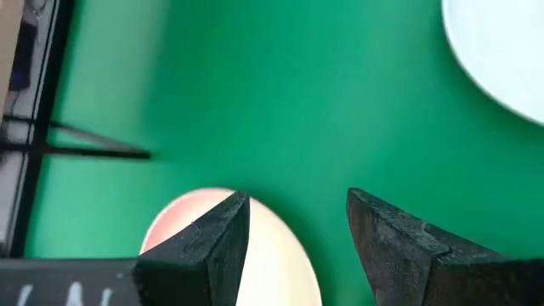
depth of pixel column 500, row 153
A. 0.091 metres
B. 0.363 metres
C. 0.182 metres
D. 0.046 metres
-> C.
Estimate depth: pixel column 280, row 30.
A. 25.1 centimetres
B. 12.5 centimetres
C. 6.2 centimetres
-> A.
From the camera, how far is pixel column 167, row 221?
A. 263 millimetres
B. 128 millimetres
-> A.
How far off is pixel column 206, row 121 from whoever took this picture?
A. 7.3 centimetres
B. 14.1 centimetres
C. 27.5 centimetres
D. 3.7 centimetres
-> C.
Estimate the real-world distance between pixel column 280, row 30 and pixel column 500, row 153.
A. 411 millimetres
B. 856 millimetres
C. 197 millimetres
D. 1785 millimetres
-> C.
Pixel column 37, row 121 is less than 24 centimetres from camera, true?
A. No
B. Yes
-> A.
